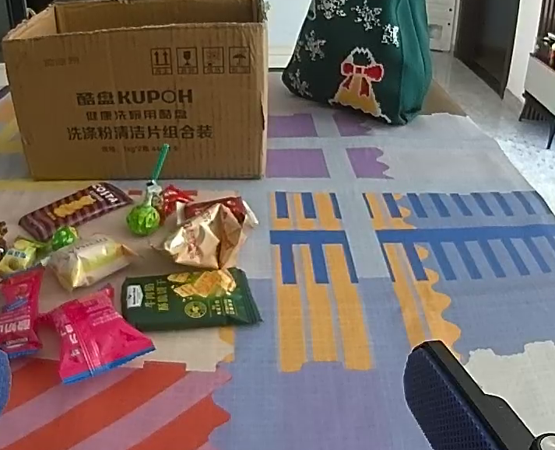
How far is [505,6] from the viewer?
291.1 centimetres

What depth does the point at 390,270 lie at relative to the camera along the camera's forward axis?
1.150ft

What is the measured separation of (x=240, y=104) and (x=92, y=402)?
26.2 cm

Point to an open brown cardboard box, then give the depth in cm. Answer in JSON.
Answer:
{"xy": [143, 116], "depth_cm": 39.4}

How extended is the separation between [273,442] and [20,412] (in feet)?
0.473

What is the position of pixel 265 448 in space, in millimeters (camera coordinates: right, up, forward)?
(-3, -117, 233)

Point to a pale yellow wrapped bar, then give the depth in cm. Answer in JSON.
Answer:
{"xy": [89, 260], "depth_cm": 30.8}

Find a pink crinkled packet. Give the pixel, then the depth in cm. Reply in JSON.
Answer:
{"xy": [94, 338], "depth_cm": 25.3}

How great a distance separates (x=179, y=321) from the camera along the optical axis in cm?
28.9

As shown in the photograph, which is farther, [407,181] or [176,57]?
[407,181]

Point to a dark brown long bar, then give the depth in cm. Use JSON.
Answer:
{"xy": [73, 207], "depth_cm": 38.2}

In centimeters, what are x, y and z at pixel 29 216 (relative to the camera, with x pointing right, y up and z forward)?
(-20.9, 0.6, 36.7)

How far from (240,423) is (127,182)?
26.7 cm

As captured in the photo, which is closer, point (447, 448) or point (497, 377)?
point (447, 448)

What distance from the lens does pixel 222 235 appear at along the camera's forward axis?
1.063ft

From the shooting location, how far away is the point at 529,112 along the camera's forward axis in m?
2.408

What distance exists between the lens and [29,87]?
0.366m

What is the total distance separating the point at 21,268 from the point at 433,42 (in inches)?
147.03

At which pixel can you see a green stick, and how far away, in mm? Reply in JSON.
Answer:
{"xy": [145, 210], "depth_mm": 364}

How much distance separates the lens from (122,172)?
1.409ft

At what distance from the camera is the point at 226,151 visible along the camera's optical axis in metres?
0.422

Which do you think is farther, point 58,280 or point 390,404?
point 58,280

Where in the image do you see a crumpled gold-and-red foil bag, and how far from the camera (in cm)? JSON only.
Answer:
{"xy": [209, 237], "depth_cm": 32.1}
